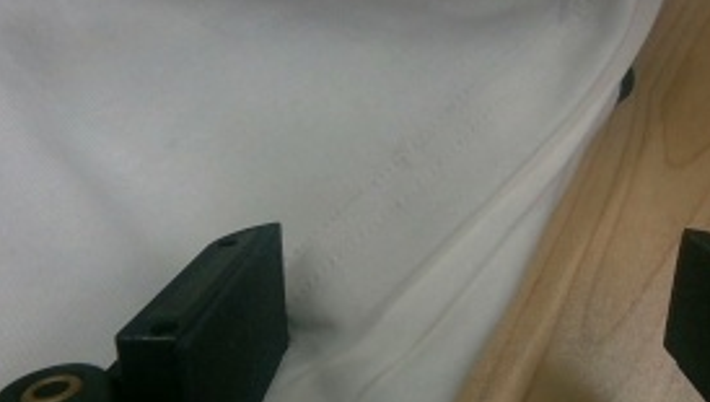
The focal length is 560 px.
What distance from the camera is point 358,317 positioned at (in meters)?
0.099

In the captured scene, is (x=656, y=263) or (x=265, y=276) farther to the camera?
(x=656, y=263)

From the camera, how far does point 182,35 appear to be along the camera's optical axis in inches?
5.50

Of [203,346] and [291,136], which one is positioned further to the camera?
[291,136]

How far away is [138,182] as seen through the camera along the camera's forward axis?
4.48 inches

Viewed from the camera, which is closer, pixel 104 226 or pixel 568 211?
pixel 104 226

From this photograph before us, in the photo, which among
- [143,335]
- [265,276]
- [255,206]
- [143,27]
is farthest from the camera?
[143,27]

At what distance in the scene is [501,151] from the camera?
0.394 ft

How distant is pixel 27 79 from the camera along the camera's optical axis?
126mm

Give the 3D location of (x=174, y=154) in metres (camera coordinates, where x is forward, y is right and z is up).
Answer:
(0.118, -0.036, 0.009)

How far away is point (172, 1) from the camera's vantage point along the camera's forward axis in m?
0.148

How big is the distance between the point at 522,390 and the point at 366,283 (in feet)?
0.128

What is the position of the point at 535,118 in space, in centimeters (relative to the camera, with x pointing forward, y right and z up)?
(12.6, 4.2, 1.9)

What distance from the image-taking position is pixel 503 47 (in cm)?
14.0

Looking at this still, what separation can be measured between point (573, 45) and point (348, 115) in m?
0.062

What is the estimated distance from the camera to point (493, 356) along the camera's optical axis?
0.106 metres

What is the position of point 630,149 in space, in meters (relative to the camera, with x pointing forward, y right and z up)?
(0.143, 0.074, 0.014)

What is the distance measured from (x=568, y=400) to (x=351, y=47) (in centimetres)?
9.5

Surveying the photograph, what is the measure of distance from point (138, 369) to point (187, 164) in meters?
0.058

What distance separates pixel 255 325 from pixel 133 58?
7.7 cm

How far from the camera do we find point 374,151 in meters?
0.122

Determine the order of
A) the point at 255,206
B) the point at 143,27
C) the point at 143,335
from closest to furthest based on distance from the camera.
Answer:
the point at 143,335, the point at 255,206, the point at 143,27
